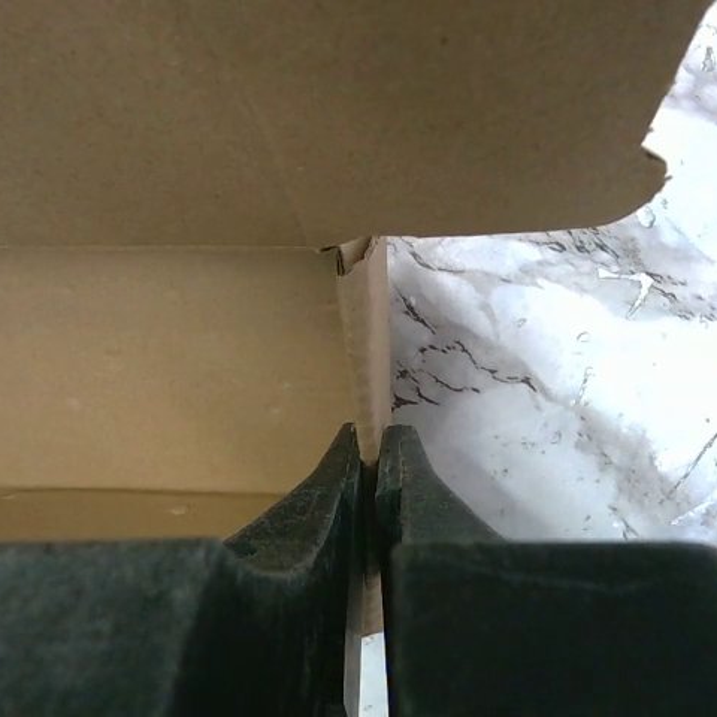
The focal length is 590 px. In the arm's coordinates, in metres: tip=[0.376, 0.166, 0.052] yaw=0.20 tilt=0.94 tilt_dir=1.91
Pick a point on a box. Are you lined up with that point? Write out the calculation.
Box: at (144, 366)
Going straight down, the gripper lands at: (403, 424)
Offset right in the image ≈ -0.070 m
Offset up in the image ≈ 0.018 m
Image right, in the arm's axes = (cos(yaw), sin(yaw)) = (cos(0.20), sin(0.20)) = (0.980, 0.199)
Image up, in the arm's axes = (-sin(yaw), cos(yaw)) = (-0.199, 0.980)
Move = offset right · image right + offset up · image up = -0.070 · (0.980, 0.199) + 0.018 · (-0.199, 0.980) = (-0.072, 0.004) m
New position = tip + move = (0.376, 0.166) + (-0.072, 0.004) = (0.304, 0.170) m
Distance to move = √((-0.072)² + 0.004²) = 0.072 m
Lined up (within 0.02 m)? 0.072 ≥ 0.02, so no
